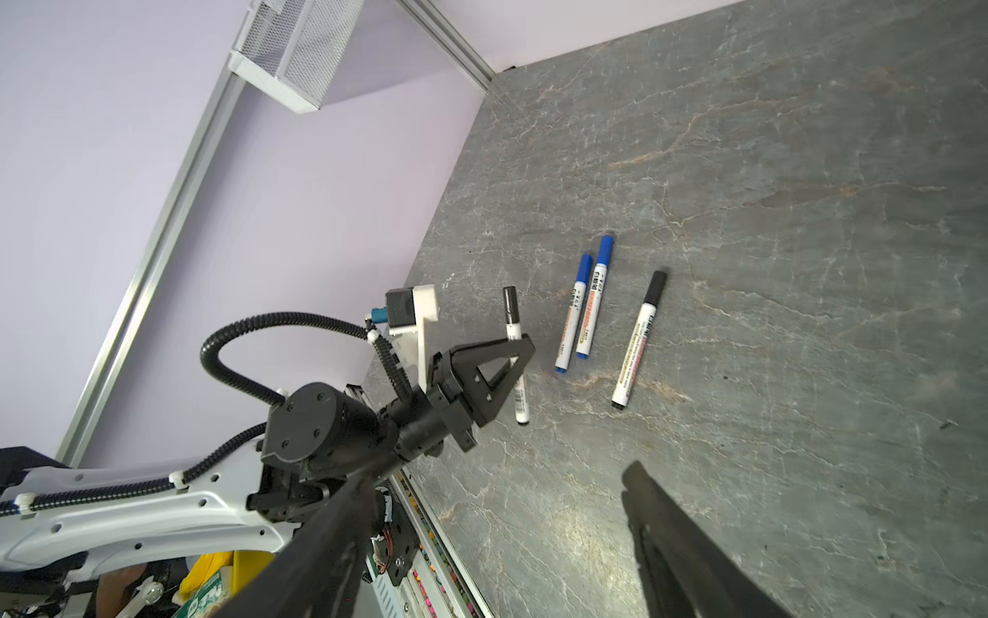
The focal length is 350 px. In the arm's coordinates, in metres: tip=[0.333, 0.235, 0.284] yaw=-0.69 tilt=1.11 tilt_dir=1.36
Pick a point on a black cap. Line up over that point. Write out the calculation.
Black cap: at (656, 286)
Spot straight below the gripper: (731, 481)
Gap right in the image ≈ -0.021 m
Gap up in the image ≈ 0.167 m
Image right, in the arm's axes = (cos(yaw), sin(yaw)) = (cos(-0.69), sin(-0.69)) = (0.771, -0.637)
Image up, in the arm's axes = (-sin(yaw), cos(yaw)) = (0.637, 0.771)
Move = gap right × image right + gap up × image up = -0.021 × (0.771, -0.637) + 0.167 × (0.637, 0.771) = (0.090, 0.142) m
Target = tip + move = (0.333, 0.235) + (0.090, 0.142) = (0.423, 0.377) m
Distance to move = √(0.090² + 0.142²) = 0.168 m
Lined up to begin with (within 0.02 m)? 0.168 ≥ 0.02, so no
